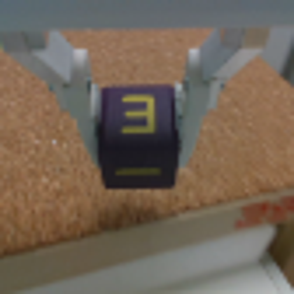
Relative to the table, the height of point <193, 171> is 0.0 inches.
